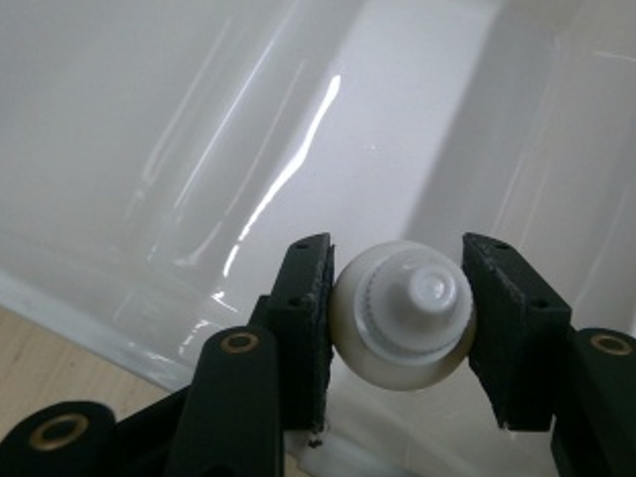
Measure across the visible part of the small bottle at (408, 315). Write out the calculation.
Physical size ≈ 2.8 cm
Opposite edges: (331, 315), (471, 315)
Apparent size = 471 - 331 = 140 px
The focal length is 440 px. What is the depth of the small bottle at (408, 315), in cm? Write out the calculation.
Distance = focal length * physical size / apparent size = 440 * 2.8 / 140 = 8.8 cm
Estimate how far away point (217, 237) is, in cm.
21.7
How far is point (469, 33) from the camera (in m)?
0.246
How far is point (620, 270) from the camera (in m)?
0.215
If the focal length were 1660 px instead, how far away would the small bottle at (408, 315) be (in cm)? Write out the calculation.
Distance = focal length * physical size / apparent size = 1660 * 2.8 / 140 = 33.2 cm
